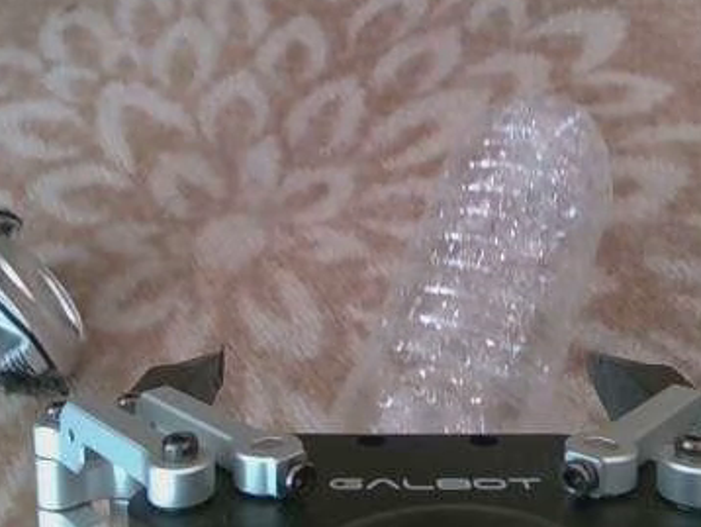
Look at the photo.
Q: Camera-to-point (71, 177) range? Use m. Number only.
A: 0.366
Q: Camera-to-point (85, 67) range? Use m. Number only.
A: 0.413
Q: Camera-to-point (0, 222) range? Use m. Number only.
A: 0.288
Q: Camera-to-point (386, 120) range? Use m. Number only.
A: 0.364
